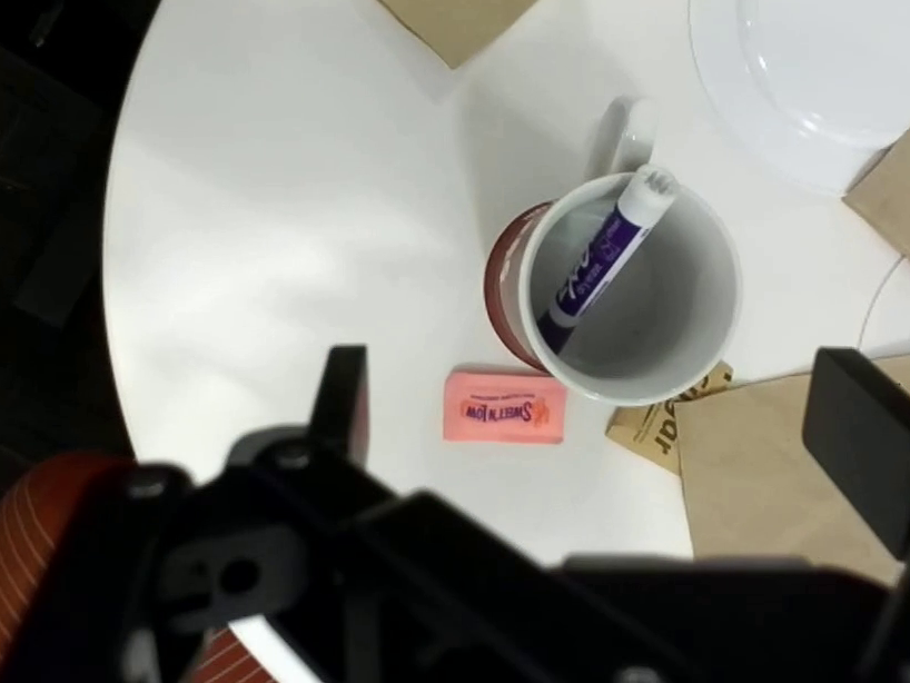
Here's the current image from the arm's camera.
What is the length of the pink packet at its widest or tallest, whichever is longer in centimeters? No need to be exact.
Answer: 6 centimetres
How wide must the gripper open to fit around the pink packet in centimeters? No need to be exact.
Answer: 4 centimetres
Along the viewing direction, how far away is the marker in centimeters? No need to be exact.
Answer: 34 centimetres
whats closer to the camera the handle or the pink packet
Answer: the handle
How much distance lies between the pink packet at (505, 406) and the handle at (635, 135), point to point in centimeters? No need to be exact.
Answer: 15 centimetres
